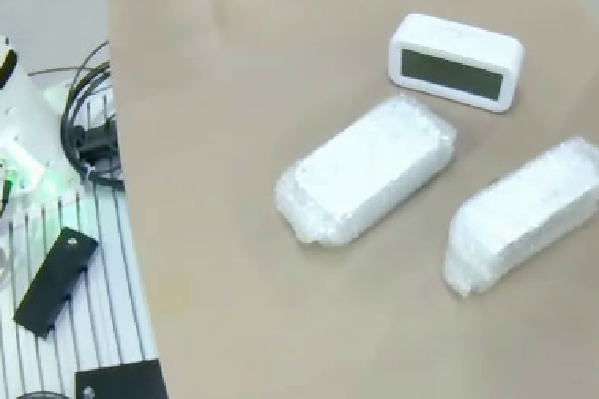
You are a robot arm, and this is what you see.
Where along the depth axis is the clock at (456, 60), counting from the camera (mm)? 543 millimeters.
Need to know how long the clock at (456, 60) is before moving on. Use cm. 13.6 centimeters.
